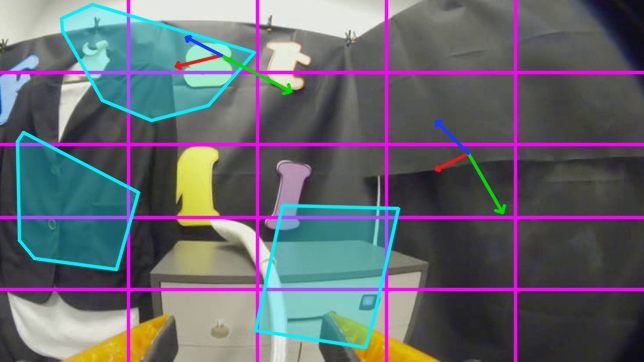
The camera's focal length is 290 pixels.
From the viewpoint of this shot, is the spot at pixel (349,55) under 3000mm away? Yes
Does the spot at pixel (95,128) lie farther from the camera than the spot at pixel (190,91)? No
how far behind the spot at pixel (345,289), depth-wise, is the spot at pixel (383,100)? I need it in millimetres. 557mm
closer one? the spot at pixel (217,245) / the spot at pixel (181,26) The spot at pixel (217,245)
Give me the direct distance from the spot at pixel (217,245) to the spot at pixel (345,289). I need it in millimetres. 327mm
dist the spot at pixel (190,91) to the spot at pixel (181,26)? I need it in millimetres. 372mm
